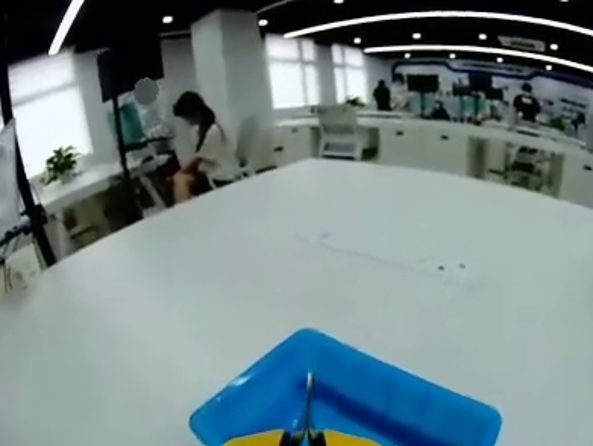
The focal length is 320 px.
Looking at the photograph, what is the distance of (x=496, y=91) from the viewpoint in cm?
424.2

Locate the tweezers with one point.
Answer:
[307,411]

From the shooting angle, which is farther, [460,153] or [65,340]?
[460,153]

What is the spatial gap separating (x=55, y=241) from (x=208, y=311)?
176.0 cm

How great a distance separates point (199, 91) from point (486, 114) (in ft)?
14.007

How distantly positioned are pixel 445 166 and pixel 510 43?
3857 mm

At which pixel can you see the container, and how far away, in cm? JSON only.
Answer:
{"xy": [417, 419], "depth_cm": 18.2}

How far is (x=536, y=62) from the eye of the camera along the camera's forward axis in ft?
12.259

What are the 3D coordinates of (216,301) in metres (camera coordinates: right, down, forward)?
(-0.101, 0.096, 0.384)

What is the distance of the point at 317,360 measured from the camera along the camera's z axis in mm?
235

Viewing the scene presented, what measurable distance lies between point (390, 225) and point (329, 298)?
237mm

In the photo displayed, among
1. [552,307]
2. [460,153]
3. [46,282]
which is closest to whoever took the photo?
[552,307]

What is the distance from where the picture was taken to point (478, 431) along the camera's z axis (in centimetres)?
14.8

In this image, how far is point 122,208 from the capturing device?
7.528ft

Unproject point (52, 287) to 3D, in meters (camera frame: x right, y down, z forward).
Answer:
(-0.463, 0.100, 0.470)

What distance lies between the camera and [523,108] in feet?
12.760

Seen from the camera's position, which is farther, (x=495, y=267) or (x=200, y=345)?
(x=495, y=267)

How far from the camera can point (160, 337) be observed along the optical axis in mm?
325

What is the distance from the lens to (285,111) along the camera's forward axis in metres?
5.430
